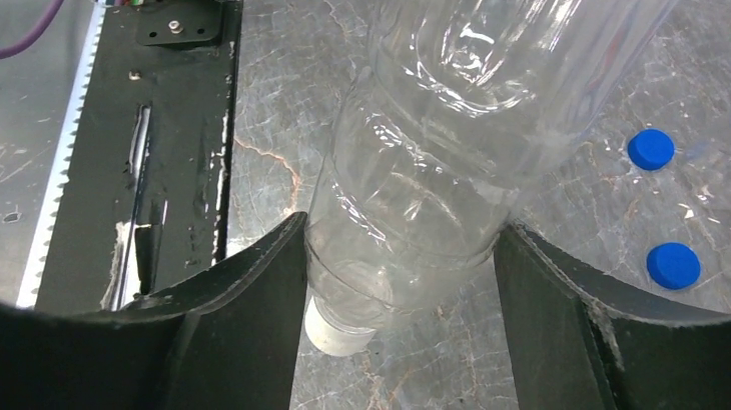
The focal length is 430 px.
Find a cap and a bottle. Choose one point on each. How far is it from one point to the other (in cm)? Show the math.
Cap: at (671, 259), depth ≈ 28.4 cm
Bottle: at (421, 205), depth ≈ 12.2 cm
Offset in the image plane ≈ 17.7 cm
Depth offset = 28.4 - 12.2 = 16.2 cm
Straight-line distance = √(offset in the image plane² + depth offset²) = √(17.7² + 16.2²) = 24.0 cm
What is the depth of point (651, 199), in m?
0.314
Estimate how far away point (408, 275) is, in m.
0.130
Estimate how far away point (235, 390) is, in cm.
7.8
